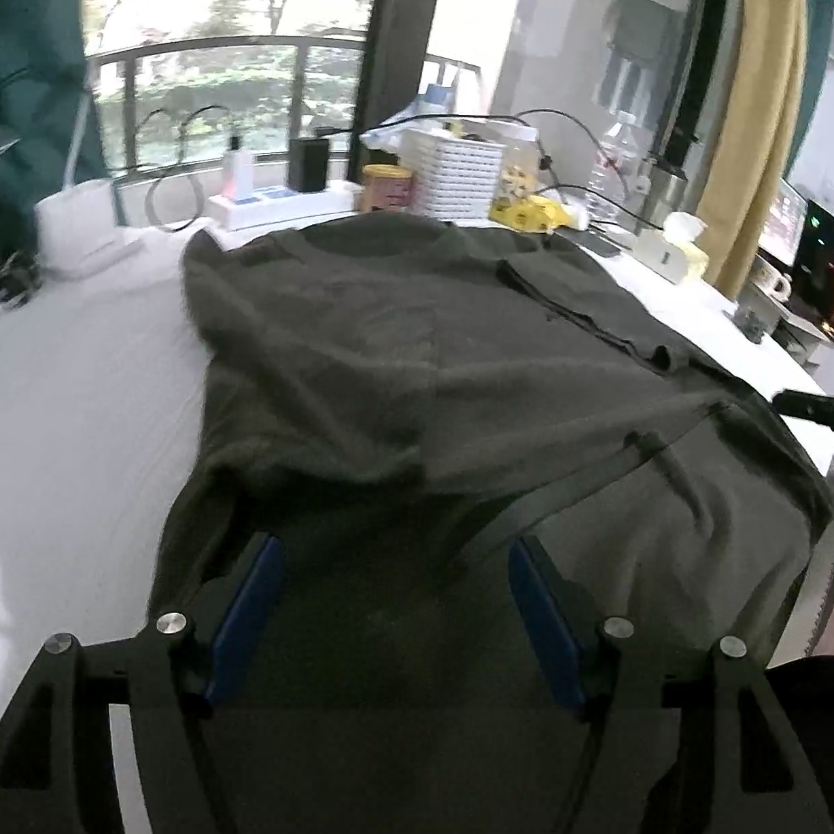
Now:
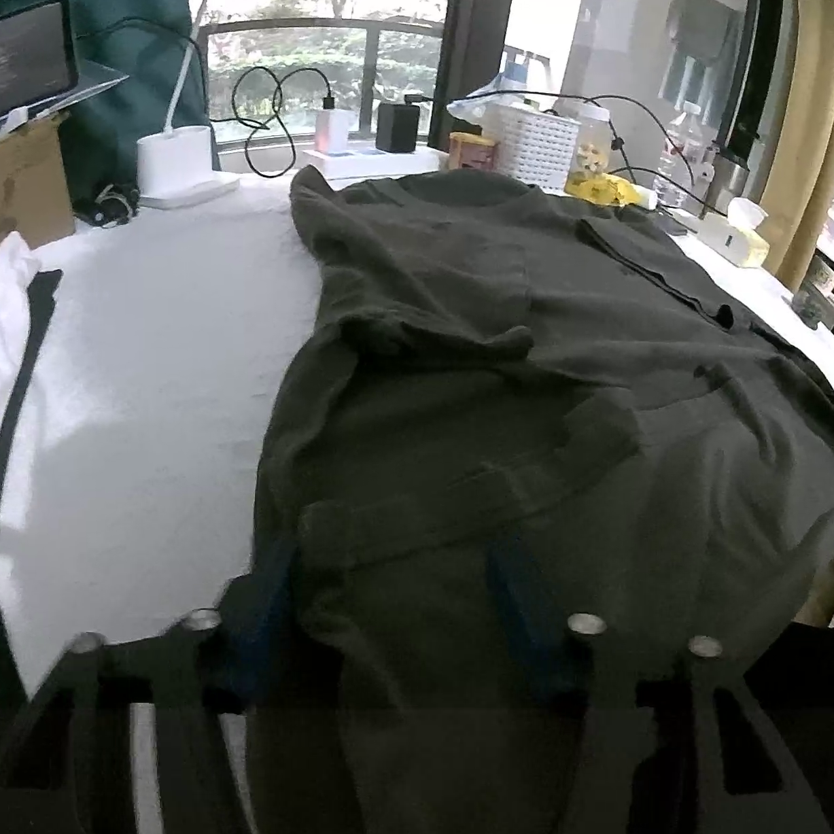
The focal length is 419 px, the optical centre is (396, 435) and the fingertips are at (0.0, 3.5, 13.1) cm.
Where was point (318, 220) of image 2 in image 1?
[204, 306]
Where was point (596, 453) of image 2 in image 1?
[499, 584]
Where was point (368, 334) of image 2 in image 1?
[241, 480]
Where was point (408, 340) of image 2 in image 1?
[283, 482]
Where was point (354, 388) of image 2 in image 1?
[235, 538]
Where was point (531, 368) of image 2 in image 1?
[426, 494]
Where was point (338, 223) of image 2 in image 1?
[223, 311]
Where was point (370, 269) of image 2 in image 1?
[252, 374]
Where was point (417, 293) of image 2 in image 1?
[299, 405]
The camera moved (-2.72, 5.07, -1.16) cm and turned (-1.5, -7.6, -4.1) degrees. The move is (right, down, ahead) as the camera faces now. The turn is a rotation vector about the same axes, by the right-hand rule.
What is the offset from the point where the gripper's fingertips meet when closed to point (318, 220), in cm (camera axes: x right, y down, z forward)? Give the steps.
Same point in image 1: (204, 306)
Lens distortion: too large to triangulate
Estimated depth ~ 25.0 cm
Right of the camera ~ -5.2 cm
Down from the camera ~ -14.4 cm
From the fingertips = (right, down, depth) - fingertips = (-5.2, -14.4, 25.0) - (0.0, 3.5, 13.1) = (-5.2, -17.9, 11.9) cm
Between the fingers? no
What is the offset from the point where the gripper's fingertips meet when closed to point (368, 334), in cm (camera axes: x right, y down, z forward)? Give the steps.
Same point in image 1: (241, 480)
Lens distortion: small
Without the rotation = (241, 480) rotated by (1.5, 7.6, 4.1) degrees = (300, 459)
Parallax in y = 459 - 334 = 125 px
Pixels from centre = 459 - 435 = 24 px
Depth = (focal length * move down - pixels from centre * move ahead) / parallax = (419 * 5.07 - 24 * (-1.16)) / 125 = (2124.33 - (-27.84)) / 125 = 2152.17 / 125 = 17.2 cm
Right of the camera ~ -1.2 cm
Down from the camera ~ -4.3 cm
From the fingertips = (right, down, depth) - fingertips = (-1.2, -4.3, 17.2) - (0.0, 3.5, 13.1) = (-1.2, -7.8, 4.1) cm
Between the fingers? no
